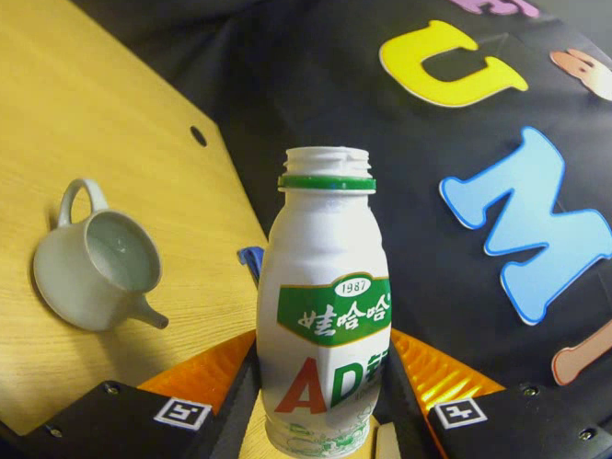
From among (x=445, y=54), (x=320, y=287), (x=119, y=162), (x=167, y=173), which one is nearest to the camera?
(x=320, y=287)

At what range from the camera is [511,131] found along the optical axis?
1.515 feet

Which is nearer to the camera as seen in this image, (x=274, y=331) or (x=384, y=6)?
(x=274, y=331)

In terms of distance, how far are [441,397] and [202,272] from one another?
13.43 inches

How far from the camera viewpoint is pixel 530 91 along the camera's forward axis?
46.6 cm

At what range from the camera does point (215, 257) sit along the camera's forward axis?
1.370 ft

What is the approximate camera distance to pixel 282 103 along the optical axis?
0.64m

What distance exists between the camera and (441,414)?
0.212 ft

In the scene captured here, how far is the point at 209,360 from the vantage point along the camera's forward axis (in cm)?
11.0

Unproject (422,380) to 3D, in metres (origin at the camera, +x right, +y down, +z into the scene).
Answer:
(0.043, 0.066, 0.092)

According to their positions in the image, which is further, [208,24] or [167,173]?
[208,24]

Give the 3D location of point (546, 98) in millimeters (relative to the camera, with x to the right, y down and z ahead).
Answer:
(567, -338, 453)

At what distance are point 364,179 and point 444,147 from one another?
0.49m

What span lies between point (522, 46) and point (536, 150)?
0.43m

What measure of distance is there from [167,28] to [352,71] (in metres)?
0.58

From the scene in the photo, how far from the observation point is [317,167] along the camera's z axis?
10.2cm

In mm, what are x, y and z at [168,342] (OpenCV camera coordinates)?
(-133, 126, 245)

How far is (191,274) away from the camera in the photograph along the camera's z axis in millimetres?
345

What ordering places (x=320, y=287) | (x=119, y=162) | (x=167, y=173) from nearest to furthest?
1. (x=320, y=287)
2. (x=119, y=162)
3. (x=167, y=173)

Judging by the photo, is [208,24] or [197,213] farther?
[208,24]

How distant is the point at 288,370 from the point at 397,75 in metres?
0.68

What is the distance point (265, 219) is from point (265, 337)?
532 millimetres

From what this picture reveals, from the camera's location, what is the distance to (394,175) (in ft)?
1.72
